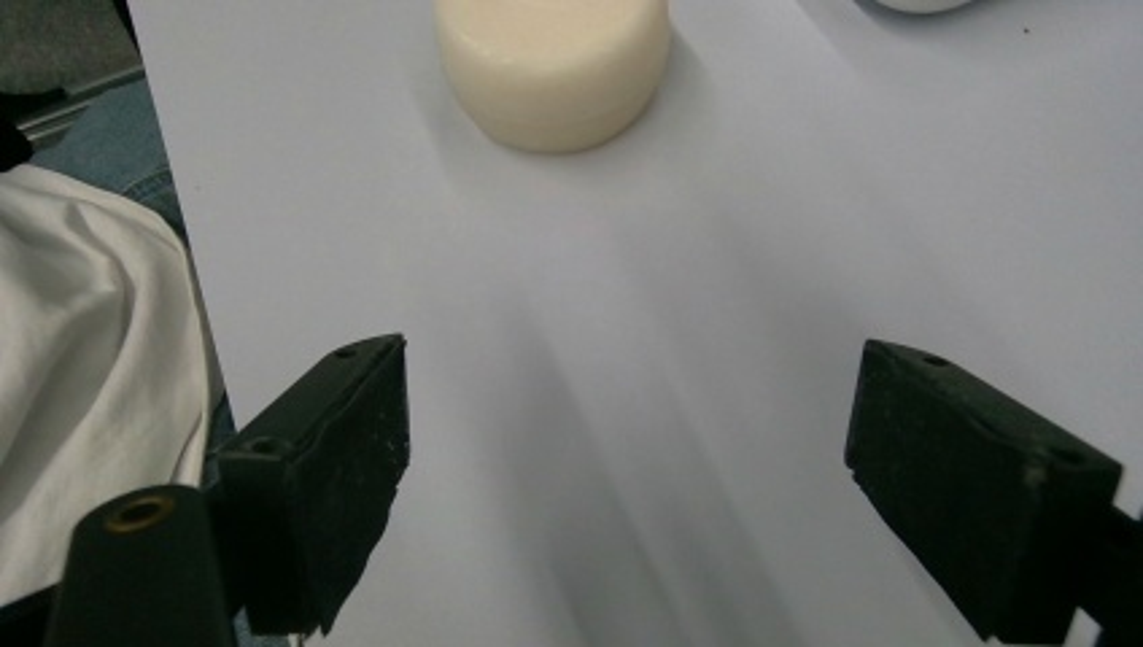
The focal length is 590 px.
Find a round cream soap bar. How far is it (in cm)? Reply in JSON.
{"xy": [553, 68], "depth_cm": 14.6}
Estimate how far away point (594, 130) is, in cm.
16.6
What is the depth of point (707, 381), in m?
0.145
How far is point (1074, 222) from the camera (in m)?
0.151
